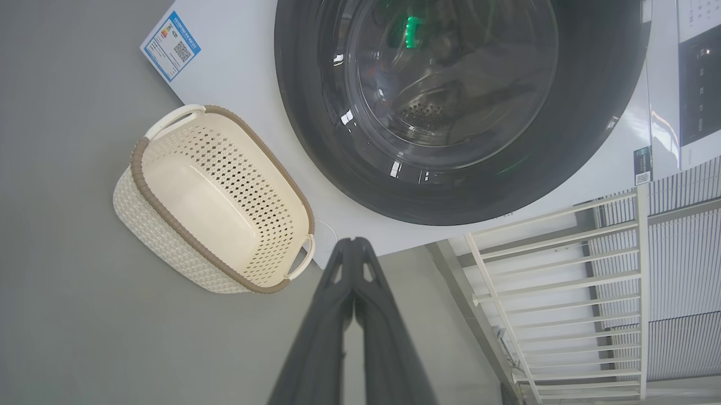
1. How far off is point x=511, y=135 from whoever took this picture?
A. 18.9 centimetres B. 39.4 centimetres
B
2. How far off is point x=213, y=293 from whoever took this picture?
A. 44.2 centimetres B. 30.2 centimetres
A
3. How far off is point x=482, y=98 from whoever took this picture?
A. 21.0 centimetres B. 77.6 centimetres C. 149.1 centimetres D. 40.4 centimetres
D
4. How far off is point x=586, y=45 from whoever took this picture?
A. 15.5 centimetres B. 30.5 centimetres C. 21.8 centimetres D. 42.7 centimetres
B
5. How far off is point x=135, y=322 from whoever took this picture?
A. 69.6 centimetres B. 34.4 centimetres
B
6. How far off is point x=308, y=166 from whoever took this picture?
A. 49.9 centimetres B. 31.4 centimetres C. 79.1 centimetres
A
